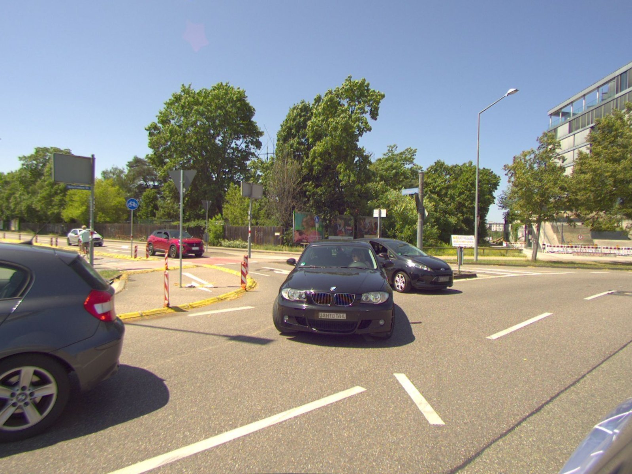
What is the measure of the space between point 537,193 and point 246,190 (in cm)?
2130

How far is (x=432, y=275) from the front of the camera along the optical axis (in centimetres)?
1056

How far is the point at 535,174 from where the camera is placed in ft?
91.6

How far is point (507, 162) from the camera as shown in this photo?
28.6 meters

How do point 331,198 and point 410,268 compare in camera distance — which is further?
point 331,198

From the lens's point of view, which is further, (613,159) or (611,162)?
(613,159)

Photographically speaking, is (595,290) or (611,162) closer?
(595,290)

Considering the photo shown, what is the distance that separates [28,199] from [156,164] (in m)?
28.9

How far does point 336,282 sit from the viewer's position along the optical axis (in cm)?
559

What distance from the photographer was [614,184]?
30.3 m

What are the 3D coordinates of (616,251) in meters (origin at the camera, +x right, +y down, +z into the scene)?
(33.39, 1.53, 45.94)

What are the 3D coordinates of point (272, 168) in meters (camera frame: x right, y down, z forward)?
(-3.99, -6.01, 35.48)

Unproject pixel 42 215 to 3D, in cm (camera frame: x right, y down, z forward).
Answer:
(-4609, -353, 6320)

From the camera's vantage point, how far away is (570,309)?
8.47m

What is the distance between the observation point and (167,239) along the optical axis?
21.7m

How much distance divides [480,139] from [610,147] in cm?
1327

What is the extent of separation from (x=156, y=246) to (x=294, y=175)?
50.8 feet

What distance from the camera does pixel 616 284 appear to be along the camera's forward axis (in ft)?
44.0

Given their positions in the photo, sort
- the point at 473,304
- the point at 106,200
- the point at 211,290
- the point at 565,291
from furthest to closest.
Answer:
the point at 106,200 → the point at 565,291 → the point at 211,290 → the point at 473,304

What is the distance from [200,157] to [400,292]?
1927 inches

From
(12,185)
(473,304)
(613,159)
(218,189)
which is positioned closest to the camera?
(473,304)

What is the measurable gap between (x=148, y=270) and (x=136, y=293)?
5.53 m

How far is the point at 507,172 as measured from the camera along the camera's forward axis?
28581 mm
